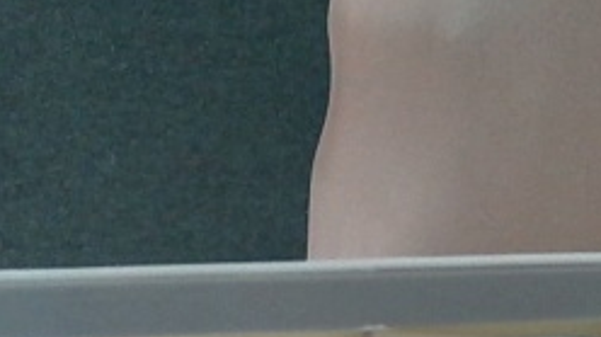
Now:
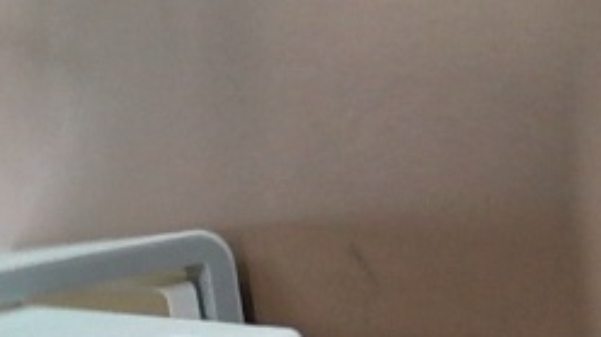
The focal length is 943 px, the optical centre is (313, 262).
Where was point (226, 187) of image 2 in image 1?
out of view
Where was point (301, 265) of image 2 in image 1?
out of view
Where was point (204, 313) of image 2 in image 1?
out of view
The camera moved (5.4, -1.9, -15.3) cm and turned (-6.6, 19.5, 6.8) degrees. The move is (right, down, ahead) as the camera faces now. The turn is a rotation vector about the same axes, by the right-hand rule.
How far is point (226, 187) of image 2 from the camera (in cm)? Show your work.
In image 1: out of view, so can't triangulate
Depth by eye ≈ 37.2 cm
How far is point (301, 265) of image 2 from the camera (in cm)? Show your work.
In image 1: out of view, so can't triangulate
Depth by eye ≈ 33.3 cm
